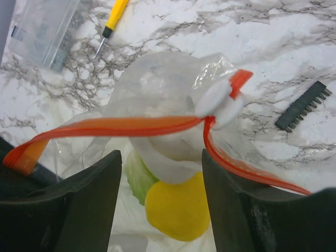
Depth-wise, of the yellow-handled screwdriver near <113, 18> and the black toothed strip near <304, 105>, the nearer is the black toothed strip.
The black toothed strip near <304, 105> and the yellow-handled screwdriver near <113, 18> are 359 millimeters apart.
From where the picture was taken, the surface at <255, 51> is about 306 millimeters away.
The distance from the camera to the surface at <303, 119> is 275 millimeters.
From the surface at <94, 203> to the surface at <94, 176> it is 12 millimeters.
In camera coordinates, the surface at <75, 78> has a depth of 429 millimeters.
The distance from the camera to the surface at <245, 58> is 310 millimeters.
The range from the camera to the surface at <258, 161> is 290 millimeters.
